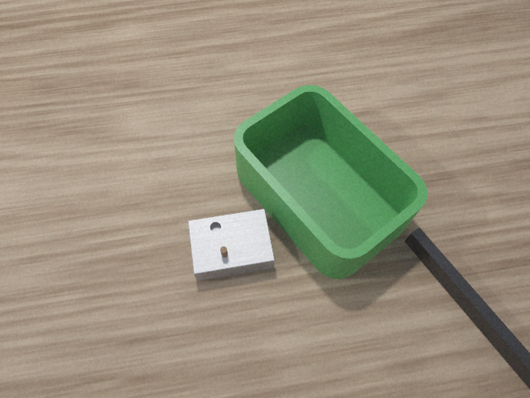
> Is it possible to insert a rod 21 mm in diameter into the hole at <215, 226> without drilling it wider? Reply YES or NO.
NO
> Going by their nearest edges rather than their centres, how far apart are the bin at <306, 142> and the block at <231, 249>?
6 mm
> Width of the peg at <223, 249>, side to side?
6 mm
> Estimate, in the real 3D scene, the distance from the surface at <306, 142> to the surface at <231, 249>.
145 mm
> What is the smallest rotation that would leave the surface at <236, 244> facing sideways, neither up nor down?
90°
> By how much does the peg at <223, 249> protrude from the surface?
13 mm
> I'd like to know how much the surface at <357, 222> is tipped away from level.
0°
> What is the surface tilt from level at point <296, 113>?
90°
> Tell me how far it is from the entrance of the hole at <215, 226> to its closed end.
7 mm
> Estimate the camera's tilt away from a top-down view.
26°
